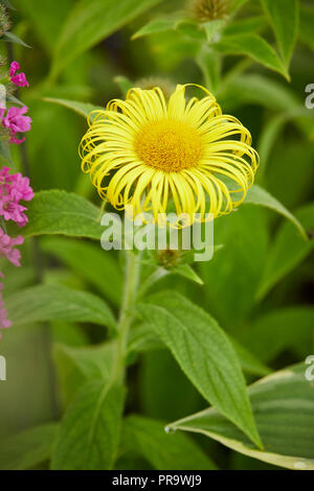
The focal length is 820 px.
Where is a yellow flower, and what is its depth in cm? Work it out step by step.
Location: (167, 155)
Endpoints: (82, 140), (255, 169)
Size in the image = √((255 − 82)² + (169 − 140)²) = 175 px
Physical size ≈ 6.3 cm
Depth = focal length × physical size ÷ size in the image = 820 × 6.3 ÷ 175 = 29.5 cm
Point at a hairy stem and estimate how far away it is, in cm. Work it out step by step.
Location: (127, 310)
Endpoints: (118, 377), (133, 253)
Size in the image = √((133 − 118)² + (377 − 253)²) = 125 px
Physical size ≈ 5.4 cm
Depth = focal length × physical size ÷ size in the image = 820 × 5.4 ÷ 125 = 35.4 cm
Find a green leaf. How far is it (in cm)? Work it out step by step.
Location: (202, 355)
Endpoints: (157, 294), (260, 445)
Size in the image = √((260 − 157)² + (445 − 294)²) = 183 px
Physical size ≈ 7.2 cm
Depth = focal length × physical size ÷ size in the image = 820 × 7.2 ÷ 183 = 32.3 cm
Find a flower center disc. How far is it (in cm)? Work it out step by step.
Location: (169, 145)
Endpoints: (135, 142), (202, 149)
Size in the image = √((202 − 135)² + (149 − 142)²) = 67 px
Physical size ≈ 2.4 cm
Depth = focal length × physical size ÷ size in the image = 820 × 2.4 ÷ 67 = 29.4 cm
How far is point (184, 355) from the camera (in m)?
0.32
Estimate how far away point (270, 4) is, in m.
0.37
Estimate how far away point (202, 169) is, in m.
0.29
